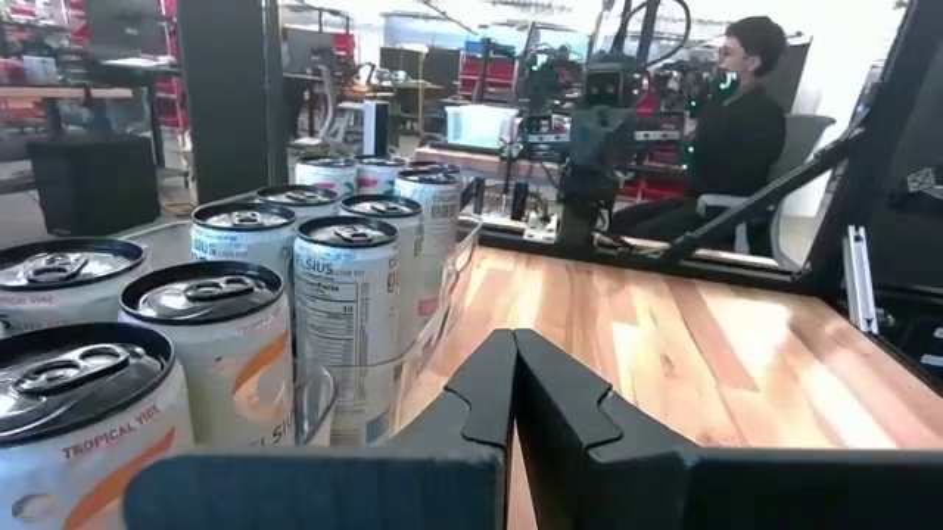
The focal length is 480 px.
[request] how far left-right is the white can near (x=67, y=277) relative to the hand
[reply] 177 millimeters to the left
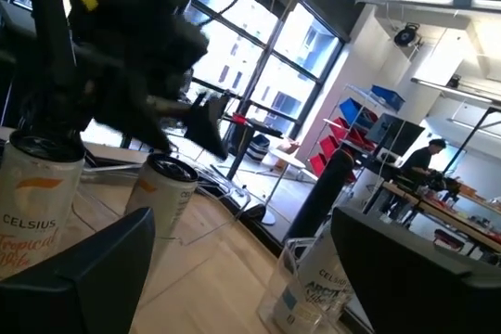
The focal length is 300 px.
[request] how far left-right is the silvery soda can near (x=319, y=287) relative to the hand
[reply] 109 millimeters to the right
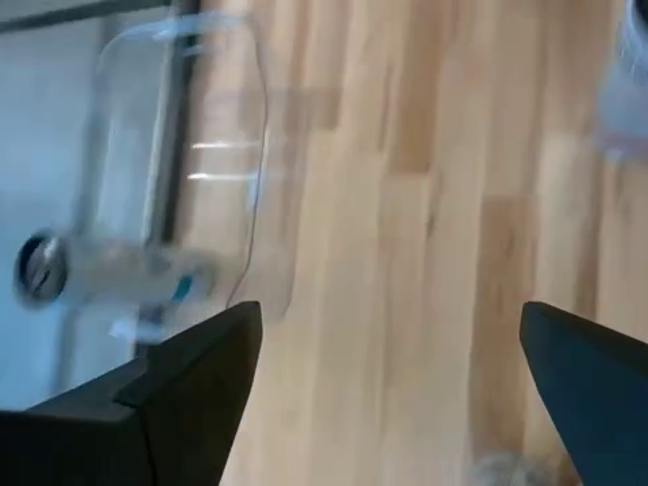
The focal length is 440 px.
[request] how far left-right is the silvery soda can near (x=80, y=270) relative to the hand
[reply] 201 millimeters to the left
